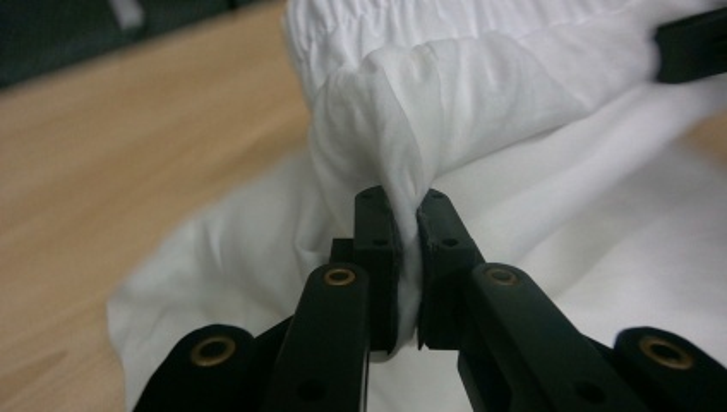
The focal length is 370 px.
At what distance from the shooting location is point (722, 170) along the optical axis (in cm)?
23.8

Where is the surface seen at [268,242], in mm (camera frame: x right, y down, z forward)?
(-51, 19, 199)

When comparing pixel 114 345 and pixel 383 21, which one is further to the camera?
pixel 114 345

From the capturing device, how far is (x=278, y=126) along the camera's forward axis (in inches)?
10.01

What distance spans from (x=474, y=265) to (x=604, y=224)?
0.600 ft

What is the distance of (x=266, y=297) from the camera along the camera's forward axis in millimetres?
189

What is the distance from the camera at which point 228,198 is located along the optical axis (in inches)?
8.68

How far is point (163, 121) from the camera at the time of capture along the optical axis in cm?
25.4

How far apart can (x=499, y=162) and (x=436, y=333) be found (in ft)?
0.27

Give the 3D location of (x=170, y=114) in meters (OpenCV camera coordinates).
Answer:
(-0.134, -0.064, 0.258)

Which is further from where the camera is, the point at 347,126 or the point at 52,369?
the point at 52,369

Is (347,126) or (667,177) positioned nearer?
(347,126)

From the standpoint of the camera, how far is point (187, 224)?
0.21 metres

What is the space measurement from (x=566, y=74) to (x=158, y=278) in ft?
0.72

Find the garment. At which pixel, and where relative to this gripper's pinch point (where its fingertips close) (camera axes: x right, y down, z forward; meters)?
(480, 88), offset (0.032, -0.049, 0.017)

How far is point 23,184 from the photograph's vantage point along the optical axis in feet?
0.74

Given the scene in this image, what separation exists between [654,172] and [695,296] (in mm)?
82

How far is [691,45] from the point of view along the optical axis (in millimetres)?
153
